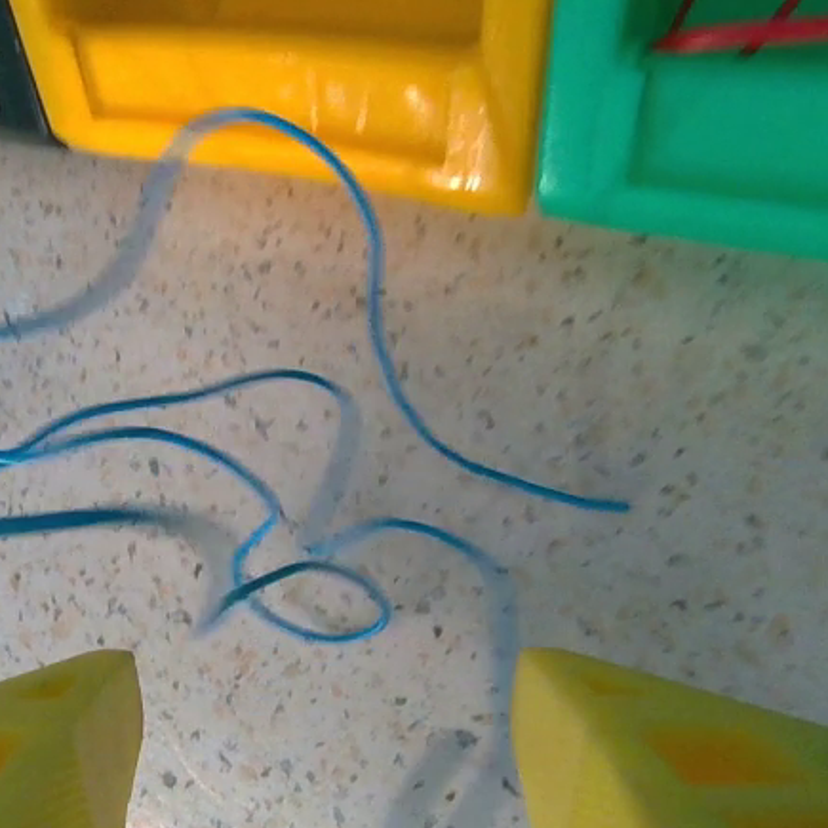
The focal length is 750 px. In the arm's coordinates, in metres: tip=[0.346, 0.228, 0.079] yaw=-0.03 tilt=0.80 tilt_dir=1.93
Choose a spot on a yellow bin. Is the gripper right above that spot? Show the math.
Yellow bin: pixel (400, 52)
Going straight down, the gripper lands at: (444, 658)
Error right in the image ≈ 0.009 m (measured parallel to the ground, though from here the point appears left of the landing spot)
Error up in the image ≈ 0.107 m
Image right, in the arm's axes = (cos(yaw), sin(yaw)) = (cos(-0.03), sin(-0.03)) = (1.000, -0.030)
Image up, in the arm's axes = (-sin(yaw), cos(yaw)) = (0.030, 1.000)
Move = error right × image right + error up × image up = 0.009 × (1.000, -0.030) + 0.107 × (0.030, 1.000) = (0.012, 0.107) m
Target = tip + move = (0.346, 0.228) + (0.012, 0.107) = (0.358, 0.335) m
Length of the move = √(0.012² + 0.107²) = 0.108 m
Lined up (within 0.02 m)? 0.108 ≥ 0.02, so no
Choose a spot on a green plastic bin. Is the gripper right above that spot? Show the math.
Green plastic bin: pixel (781, 147)
Going straight down, the gripper lands at: (444, 658)
Error right in the image ≈ 0.066 m
Error up in the image ≈ 0.075 m
Image right, in the arm's axes = (cos(yaw), sin(yaw)) = (cos(-0.03), sin(-0.03)) = (1.000, -0.030)
Image up, in the arm's axes = (-sin(yaw), cos(yaw)) = (0.030, 1.000)
Move = error right × image right + error up × image up = 0.066 × (1.000, -0.030) + 0.075 × (0.030, 1.000) = (0.068, 0.073) m
Target = tip + move = (0.346, 0.228) + (0.068, 0.073) = (0.414, 0.301) m
Length of the move = √(0.068² + 0.073²) = 0.100 m
Lined up (within 0.02 m)? 0.100 ≥ 0.02, so no
